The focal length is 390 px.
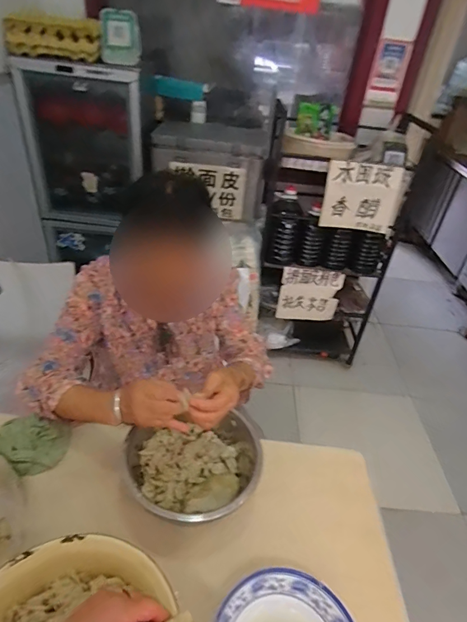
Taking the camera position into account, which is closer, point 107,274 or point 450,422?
point 107,274

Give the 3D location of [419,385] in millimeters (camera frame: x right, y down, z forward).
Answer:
(1208, 483, 2558)

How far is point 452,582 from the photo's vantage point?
1.321 meters

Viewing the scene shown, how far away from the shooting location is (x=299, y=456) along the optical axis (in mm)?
792

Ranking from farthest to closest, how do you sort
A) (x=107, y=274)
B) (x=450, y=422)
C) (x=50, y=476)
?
(x=450, y=422) → (x=107, y=274) → (x=50, y=476)

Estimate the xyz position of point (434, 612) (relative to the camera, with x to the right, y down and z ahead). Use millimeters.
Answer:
(668, 1003, 1305)

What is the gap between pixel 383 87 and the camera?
1594 millimetres

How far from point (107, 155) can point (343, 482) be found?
149.7cm

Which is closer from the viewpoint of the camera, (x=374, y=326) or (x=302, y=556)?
(x=302, y=556)

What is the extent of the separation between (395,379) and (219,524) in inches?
88.41

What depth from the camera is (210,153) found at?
1.480 meters

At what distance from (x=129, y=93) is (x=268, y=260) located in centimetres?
83.6

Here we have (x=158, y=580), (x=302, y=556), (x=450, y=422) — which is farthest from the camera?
(x=450, y=422)

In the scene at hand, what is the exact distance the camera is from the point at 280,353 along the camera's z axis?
6.886 ft

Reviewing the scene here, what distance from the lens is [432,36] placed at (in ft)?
4.855

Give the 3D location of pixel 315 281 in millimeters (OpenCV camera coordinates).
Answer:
(372, -136, 1783)

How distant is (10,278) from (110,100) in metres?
0.718

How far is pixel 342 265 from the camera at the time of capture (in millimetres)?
1782

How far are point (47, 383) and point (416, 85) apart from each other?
1.739m

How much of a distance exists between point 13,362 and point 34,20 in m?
1.124

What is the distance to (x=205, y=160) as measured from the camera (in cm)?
148.4

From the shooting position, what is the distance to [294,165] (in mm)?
1501

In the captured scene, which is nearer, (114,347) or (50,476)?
(50,476)
